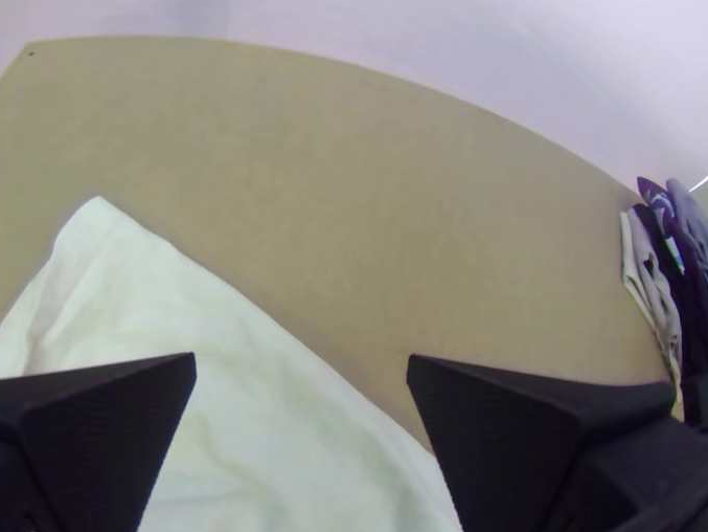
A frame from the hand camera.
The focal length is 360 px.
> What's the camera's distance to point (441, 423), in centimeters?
8.9 centimeters.
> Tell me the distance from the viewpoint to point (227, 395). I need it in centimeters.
20.2 centimeters.
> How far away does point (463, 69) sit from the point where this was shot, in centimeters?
49.7 centimeters.
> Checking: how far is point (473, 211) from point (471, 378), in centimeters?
29.0 centimeters.
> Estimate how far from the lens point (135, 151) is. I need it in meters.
0.239 meters.
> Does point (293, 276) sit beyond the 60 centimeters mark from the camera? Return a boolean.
False
